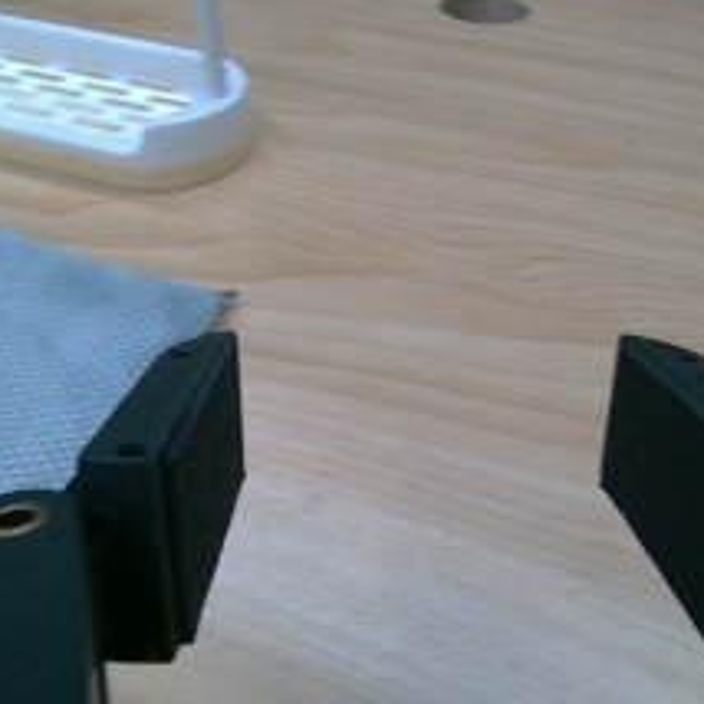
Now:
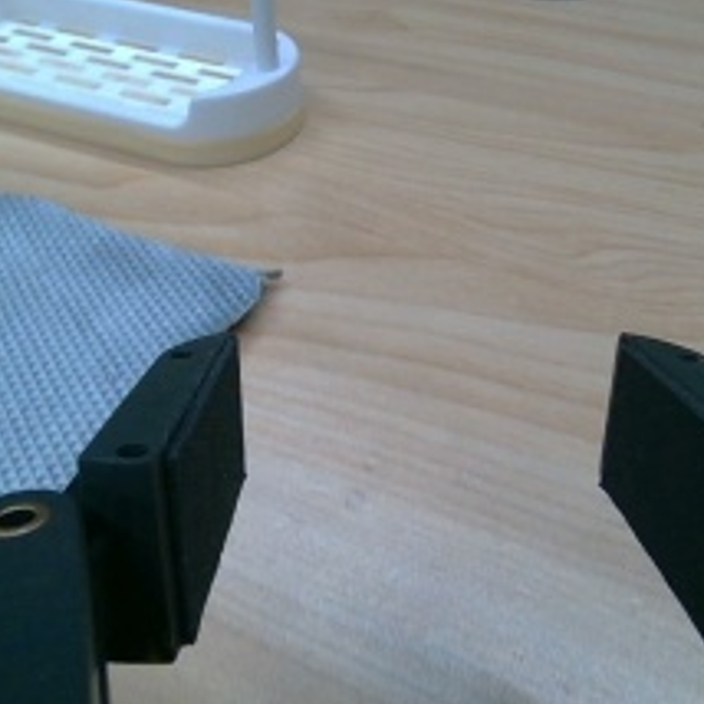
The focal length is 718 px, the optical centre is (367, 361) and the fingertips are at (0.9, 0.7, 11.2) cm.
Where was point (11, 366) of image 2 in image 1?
out of view
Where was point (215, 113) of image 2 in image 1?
[168, 139]
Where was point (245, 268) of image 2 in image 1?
[203, 289]
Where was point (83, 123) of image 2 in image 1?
[37, 150]
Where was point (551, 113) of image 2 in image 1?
[488, 133]
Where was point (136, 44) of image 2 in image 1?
[87, 72]
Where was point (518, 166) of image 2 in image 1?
[458, 184]
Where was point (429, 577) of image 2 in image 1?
[385, 572]
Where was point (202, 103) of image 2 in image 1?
[155, 130]
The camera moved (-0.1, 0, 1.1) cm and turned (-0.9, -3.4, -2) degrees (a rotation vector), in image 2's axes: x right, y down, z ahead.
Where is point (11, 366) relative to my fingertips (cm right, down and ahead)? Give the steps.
In image 1: out of view, so can't triangulate
Estimated depth ≈ 17.9 cm
Right of the camera = (x − centre x) × depth / focal length = (11 − 367) × 17.9 / 718 = -8.9 cm
Down from the camera = (y − centre y) × depth / focal length = (366 − 361) × 17.9 / 718 = 0.1 cm
From the fingertips = (right, down, depth) − fingertips = (-8.9, 0.1, 17.9) − (0.9, 0.7, 11.2) = (-9.8, -0.6, 6.7) cm
Between the fingers? no
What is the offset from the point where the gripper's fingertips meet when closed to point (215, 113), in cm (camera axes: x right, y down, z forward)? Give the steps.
In image 1: (168, 139)
Lens distortion: small
Corrected for the turn = (168, 139) rotated by (0.9, 3.4, 2) degrees = (220, 124)
Shift in y = 124 − 113 = 11 px
Pixels from centre = 124 − 361 = -237 px
Depth = (focal length × move down − pixels from centre × move ahead) / shift = (718 × 0 − (-237) × 1.1) / 11 = (0 − (-260.7)) / 11 = 260.7 / 11 = 23.7 cm
Right of the camera = (x − centre x) × depth / focal length = (215 − 367) × 23.7 / 718 = -5.0 cm
Down from the camera = (y − centre y) × depth / focal length = (113 − 361) × 23.7 / 718 = -8.2 cm
From the fingertips = (right, down, depth) − fingertips = (-5.0, -8.2, 23.7) − (0.9, 0.7, 11.2) = (-5.9, -8.9, 12.5) cm
Between the fingers? no
